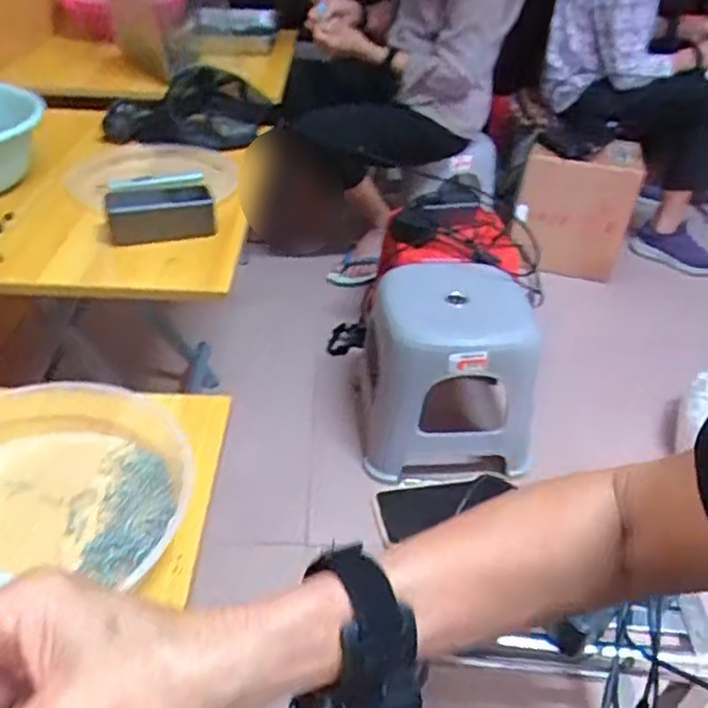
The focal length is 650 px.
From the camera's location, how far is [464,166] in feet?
5.90

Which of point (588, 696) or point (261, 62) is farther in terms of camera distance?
point (261, 62)

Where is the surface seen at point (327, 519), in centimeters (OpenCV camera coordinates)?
(-4.7, 29.2, 113.8)

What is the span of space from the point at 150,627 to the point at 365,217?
151.7cm

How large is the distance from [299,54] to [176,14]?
331 mm

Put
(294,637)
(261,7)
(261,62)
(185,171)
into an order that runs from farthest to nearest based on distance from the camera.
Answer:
1. (261,7)
2. (261,62)
3. (185,171)
4. (294,637)

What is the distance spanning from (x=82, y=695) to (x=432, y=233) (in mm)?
1170

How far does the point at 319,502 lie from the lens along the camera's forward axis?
1154mm

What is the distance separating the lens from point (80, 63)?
5.018ft

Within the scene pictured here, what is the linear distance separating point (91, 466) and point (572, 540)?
1.232ft

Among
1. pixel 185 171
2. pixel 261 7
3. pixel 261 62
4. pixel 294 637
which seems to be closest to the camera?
pixel 294 637

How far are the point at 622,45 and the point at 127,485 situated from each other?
1.79 meters

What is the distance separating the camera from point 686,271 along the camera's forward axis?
1836 millimetres

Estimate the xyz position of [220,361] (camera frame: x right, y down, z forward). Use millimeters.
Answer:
(-277, 15, 1335)

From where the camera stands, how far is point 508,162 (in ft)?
6.11

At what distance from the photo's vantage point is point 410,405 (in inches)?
43.23

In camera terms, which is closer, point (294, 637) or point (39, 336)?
point (294, 637)

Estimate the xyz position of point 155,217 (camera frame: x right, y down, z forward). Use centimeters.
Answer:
(-24.5, -16.9, 79.7)

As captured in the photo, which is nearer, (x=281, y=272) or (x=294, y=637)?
(x=294, y=637)

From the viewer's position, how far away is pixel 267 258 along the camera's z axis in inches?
67.65

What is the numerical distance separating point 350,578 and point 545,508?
10.6 centimetres

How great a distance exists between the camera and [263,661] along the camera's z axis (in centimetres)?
24.0

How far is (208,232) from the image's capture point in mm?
825
